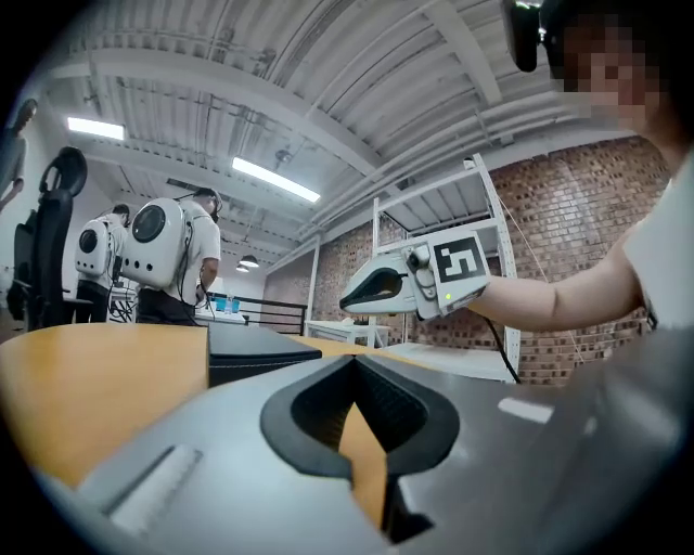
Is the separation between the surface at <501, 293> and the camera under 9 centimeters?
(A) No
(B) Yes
(A)
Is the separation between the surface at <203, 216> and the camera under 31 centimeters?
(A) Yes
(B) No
(B)
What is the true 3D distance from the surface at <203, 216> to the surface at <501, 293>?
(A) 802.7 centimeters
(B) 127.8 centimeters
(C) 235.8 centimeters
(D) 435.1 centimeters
(B)
